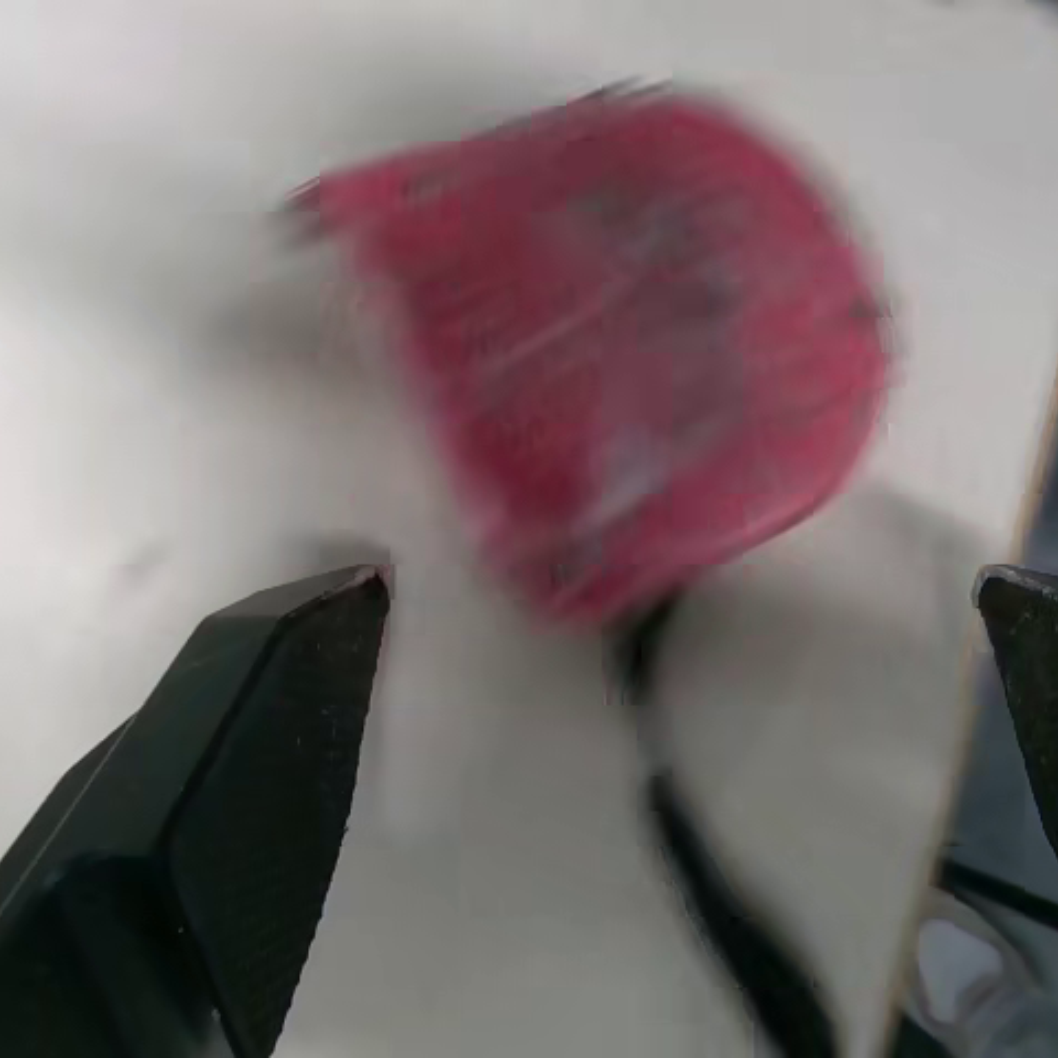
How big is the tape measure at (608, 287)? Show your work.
Actual size ≈ 5.5 cm
Edge pixels: (517, 123), (752, 547)
Size in the image = sqrt((752 - 517)^2 + (547 - 123)^2) = 485 px
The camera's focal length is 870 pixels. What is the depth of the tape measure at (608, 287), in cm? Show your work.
Distance from the camera = focal length * actual size / size in the image = 870 * 5.5 / 485 = 9.9 cm
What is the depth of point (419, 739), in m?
0.10
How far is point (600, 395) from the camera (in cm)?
9.2
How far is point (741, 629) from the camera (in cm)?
11.1
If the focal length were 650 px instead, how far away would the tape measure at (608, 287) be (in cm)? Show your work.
Distance from the camera = focal length * actual size / size in the image = 650 * 5.5 / 485 = 7.4 cm
